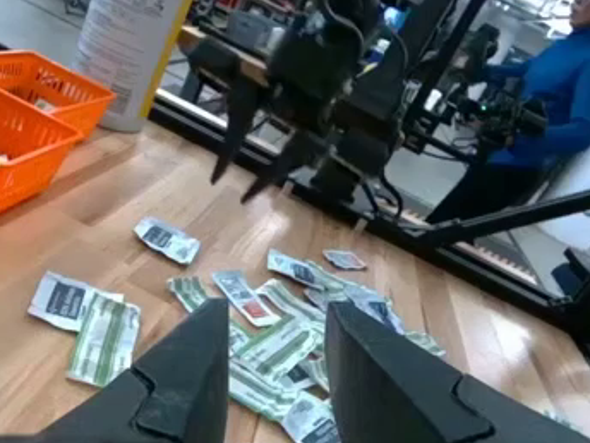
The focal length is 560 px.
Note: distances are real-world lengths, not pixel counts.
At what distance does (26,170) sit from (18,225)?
0.140 ft

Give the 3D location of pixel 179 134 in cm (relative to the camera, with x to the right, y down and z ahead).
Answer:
(-16.3, -12.0, 76.5)

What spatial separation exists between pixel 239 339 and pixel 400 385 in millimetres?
337

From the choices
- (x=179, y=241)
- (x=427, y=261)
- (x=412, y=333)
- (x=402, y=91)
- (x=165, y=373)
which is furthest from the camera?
(x=427, y=261)

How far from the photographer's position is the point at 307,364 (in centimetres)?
40.7

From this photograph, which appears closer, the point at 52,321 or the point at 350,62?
the point at 52,321

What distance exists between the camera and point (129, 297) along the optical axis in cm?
38.2

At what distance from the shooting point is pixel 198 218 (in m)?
0.552

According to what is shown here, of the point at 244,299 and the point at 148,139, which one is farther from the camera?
the point at 148,139

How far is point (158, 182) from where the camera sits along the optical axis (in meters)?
0.585

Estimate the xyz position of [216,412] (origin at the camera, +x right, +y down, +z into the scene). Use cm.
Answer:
(-1.2, 2.9, 8.3)

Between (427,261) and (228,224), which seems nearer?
(228,224)

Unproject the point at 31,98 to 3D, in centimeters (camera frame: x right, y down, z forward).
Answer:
(-29.1, -13.6, 58.7)

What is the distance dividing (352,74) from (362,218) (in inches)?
12.99

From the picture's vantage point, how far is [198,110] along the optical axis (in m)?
0.831

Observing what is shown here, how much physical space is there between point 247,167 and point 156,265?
1.142ft

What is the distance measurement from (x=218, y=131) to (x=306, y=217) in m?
0.201

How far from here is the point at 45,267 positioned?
1.205 feet

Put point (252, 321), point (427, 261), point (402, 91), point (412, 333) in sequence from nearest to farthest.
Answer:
point (252, 321)
point (412, 333)
point (402, 91)
point (427, 261)

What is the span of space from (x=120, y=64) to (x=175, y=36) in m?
0.073

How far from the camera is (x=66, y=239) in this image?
0.409m

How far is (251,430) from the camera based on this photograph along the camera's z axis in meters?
0.326

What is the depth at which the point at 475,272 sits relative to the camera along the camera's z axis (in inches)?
30.51
